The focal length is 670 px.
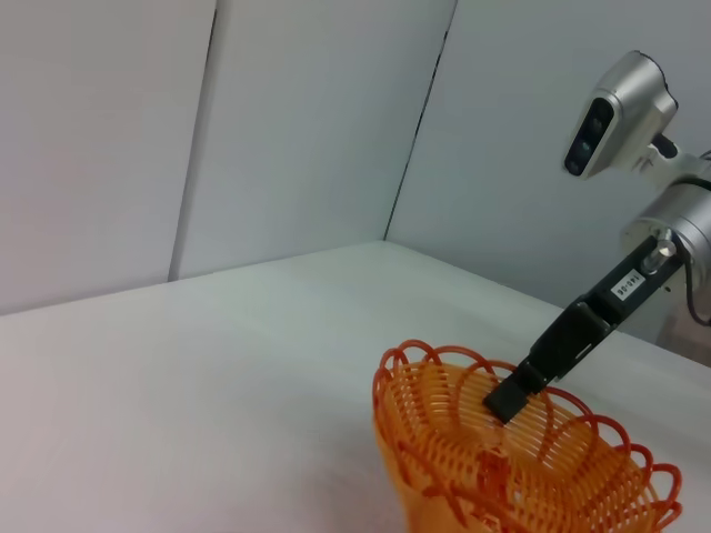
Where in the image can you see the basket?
[522, 472]

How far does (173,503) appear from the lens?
12.22 inches

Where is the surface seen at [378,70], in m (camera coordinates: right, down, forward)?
(0.033, -0.217, 0.739)

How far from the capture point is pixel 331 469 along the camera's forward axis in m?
0.368

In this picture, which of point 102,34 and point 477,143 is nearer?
point 102,34

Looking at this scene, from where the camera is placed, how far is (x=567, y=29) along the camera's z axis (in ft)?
2.617

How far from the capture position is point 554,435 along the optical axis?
0.375 metres

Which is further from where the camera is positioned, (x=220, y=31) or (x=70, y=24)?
(x=220, y=31)

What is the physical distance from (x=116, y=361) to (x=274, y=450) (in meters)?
0.119

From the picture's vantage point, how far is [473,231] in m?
0.879

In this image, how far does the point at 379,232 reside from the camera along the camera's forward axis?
2.924 ft

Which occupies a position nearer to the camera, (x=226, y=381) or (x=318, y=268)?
(x=226, y=381)

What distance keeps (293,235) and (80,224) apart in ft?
0.901

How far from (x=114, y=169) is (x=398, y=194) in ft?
1.625

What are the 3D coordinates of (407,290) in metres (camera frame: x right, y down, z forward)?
(0.062, 0.022, 0.712)

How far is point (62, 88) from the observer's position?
0.416 m

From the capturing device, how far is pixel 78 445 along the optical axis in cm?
33.1

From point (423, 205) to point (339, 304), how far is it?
0.327m
